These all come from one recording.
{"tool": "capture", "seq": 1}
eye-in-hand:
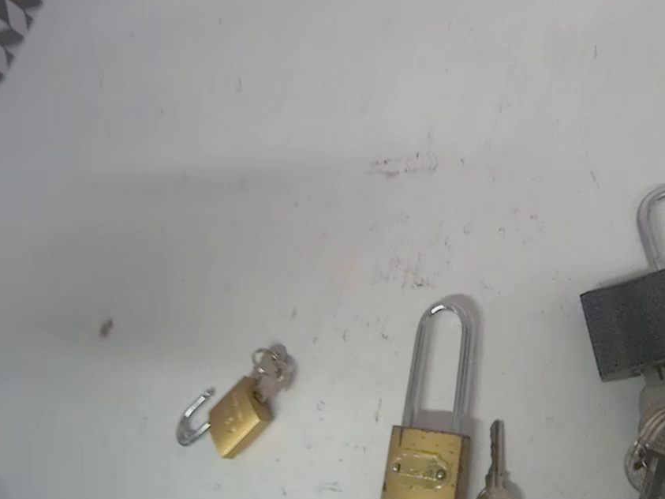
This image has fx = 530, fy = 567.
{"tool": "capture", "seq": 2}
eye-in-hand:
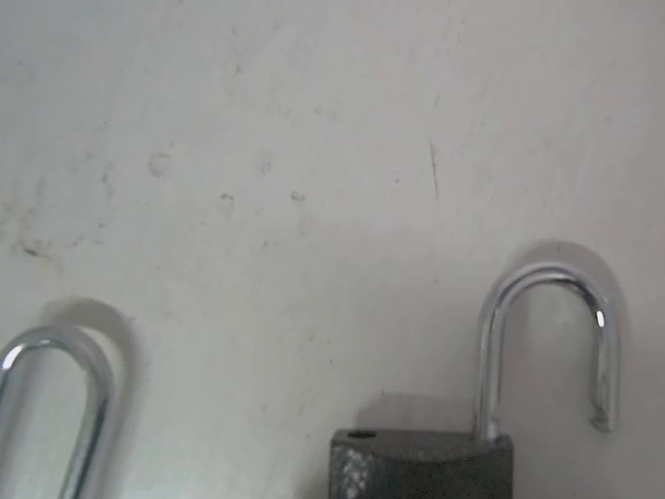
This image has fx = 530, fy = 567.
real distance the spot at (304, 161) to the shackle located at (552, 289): 53 mm
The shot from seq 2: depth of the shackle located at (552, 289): 92 mm
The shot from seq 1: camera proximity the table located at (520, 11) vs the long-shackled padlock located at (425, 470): the long-shackled padlock
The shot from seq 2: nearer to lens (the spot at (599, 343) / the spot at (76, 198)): the spot at (599, 343)
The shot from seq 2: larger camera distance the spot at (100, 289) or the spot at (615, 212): the spot at (100, 289)
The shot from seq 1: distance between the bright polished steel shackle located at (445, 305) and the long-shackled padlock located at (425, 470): 61 mm
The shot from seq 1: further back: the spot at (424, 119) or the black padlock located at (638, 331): the spot at (424, 119)
